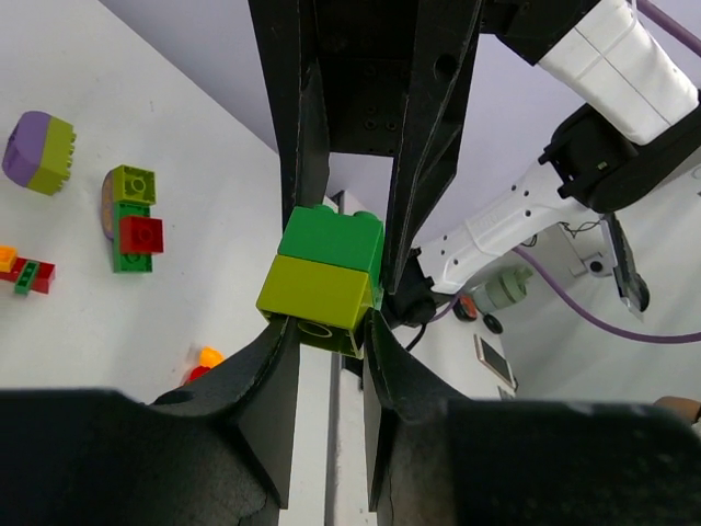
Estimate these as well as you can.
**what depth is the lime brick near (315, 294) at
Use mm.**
The lime brick near (315, 294) sits about 131mm away.

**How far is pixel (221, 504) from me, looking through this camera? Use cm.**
I'd estimate 6.5cm.

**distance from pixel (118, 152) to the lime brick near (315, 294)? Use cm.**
Around 42.4cm, point to point.

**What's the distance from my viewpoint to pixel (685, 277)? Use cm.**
107.3cm or so.

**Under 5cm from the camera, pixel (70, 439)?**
Yes.

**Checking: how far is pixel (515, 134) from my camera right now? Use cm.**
About 74.0cm.

